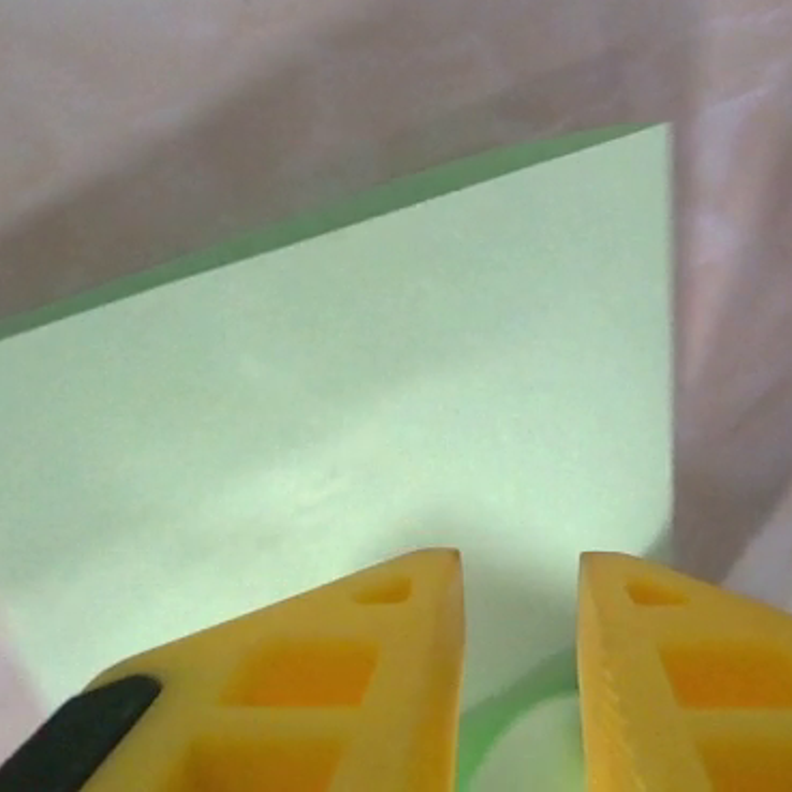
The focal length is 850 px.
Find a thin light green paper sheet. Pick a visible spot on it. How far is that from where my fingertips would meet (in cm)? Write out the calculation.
Where the fingertips would meet: at (521, 592), depth ≈ 9.4 cm
Thin light green paper sheet: at (415, 363), depth ≈ 11.2 cm
Ahead = object depth - fingertip depth = 11.2 - 9.4 = 1.8 cm
Right of the fingertips ≈ -1.4 cm
Down from the fingertips ≈ -2.4 cm
Total distance = √(ahead² + right² + down²) = √(1.8² + (-1.4)² + (-2.4)²) = 3.3 cm
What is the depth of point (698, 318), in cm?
15.7
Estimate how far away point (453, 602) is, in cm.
8.2
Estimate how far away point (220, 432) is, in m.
0.099
